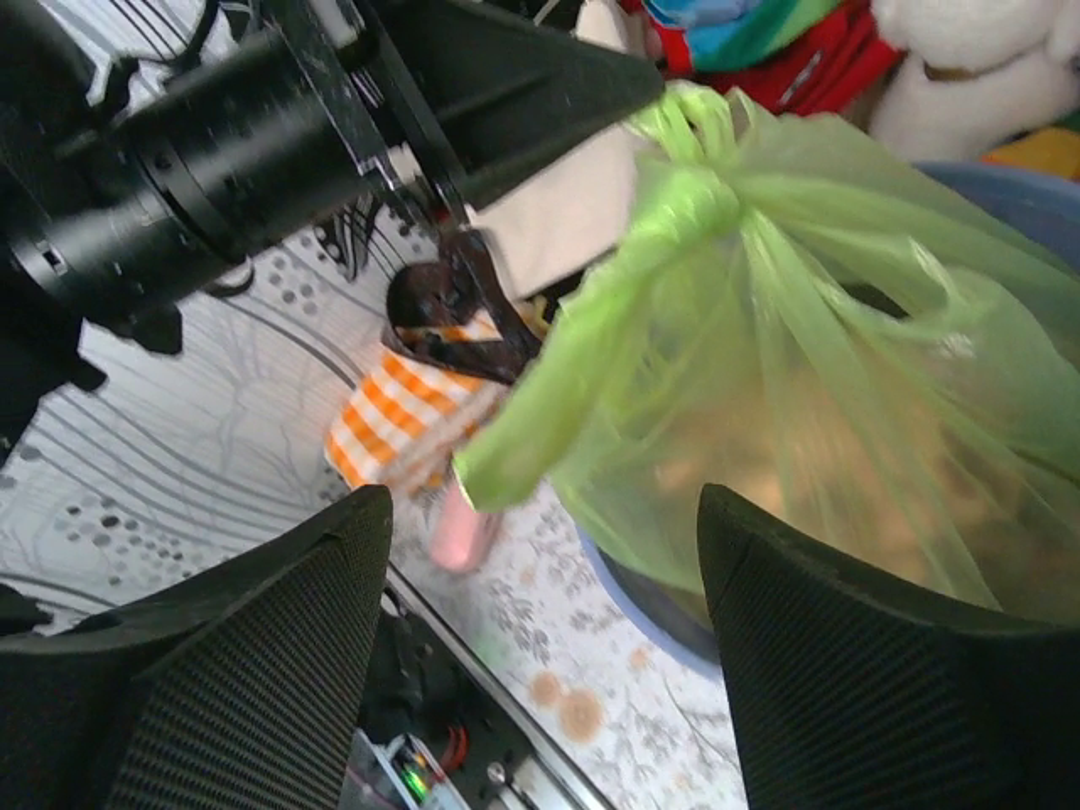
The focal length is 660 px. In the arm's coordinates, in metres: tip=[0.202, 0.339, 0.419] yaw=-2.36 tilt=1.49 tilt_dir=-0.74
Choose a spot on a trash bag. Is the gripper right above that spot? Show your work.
Trash bag: pixel (812, 333)
Spot straight below the gripper: (860, 732)
Gap right in the picture ≈ 0.061 m (as if seen from straight overhead; perspective puts the point's pixel left of the landing spot)
Gap up in the picture ≈ 0.065 m
Picture right, in the arm's axes = (cos(yaw), sin(yaw)) = (cos(-2.36), sin(-2.36)) = (-0.710, -0.704)
Picture up, in the arm's axes = (-sin(yaw), cos(yaw)) = (0.704, -0.710)
Move = gap right × picture right + gap up × picture up = 0.061 × (-0.710, -0.704) + 0.065 × (0.704, -0.710) = (0.002, -0.089) m
Target = tip + move = (0.202, 0.339) + (0.002, -0.089) = (0.204, 0.250) m
Length of the move = √(0.002² + (-0.089)²) = 0.089 m
Lined up (within 0.02 m)? 0.089 ≥ 0.02, so no
